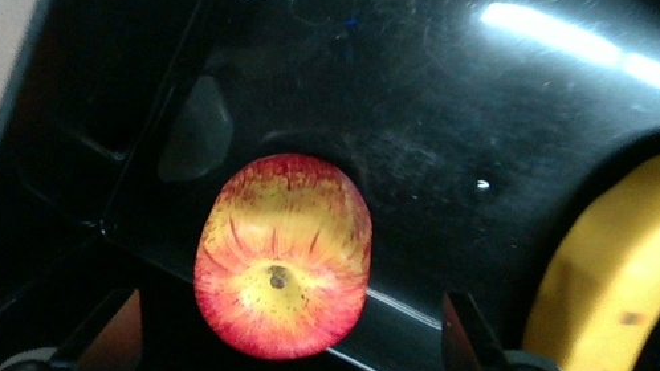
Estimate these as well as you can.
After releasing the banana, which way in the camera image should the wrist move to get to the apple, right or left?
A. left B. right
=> A
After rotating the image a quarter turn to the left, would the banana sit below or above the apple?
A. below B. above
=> B
